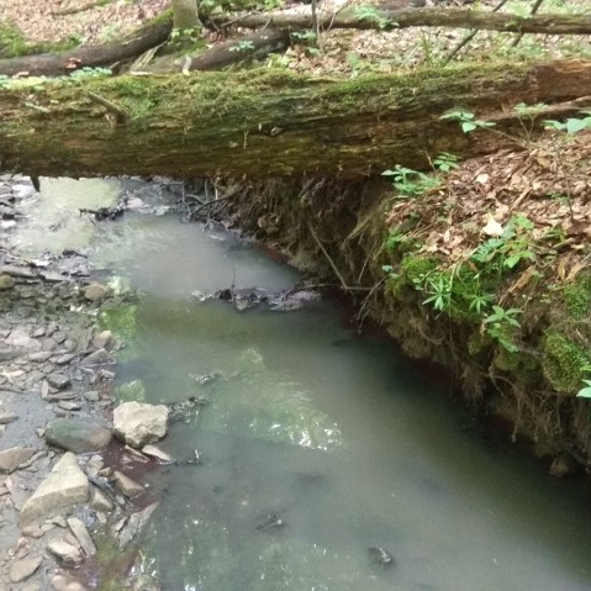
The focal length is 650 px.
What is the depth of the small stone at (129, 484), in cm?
376.8
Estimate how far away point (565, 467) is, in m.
3.770
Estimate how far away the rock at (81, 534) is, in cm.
341.0
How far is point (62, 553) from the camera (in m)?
3.293
